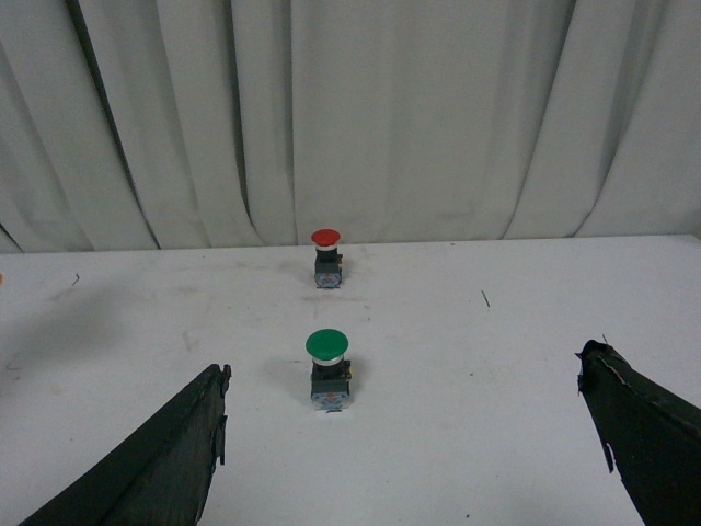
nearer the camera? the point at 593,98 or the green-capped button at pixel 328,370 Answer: Going with the green-capped button at pixel 328,370.
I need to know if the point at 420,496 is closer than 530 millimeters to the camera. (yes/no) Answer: Yes.
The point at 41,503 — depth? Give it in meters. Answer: 0.357 meters.
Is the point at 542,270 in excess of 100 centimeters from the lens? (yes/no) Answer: No.
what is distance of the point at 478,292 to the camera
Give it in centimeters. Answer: Roughly 59.5 centimeters.
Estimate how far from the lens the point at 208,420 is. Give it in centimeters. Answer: Depth: 8.8 centimeters.
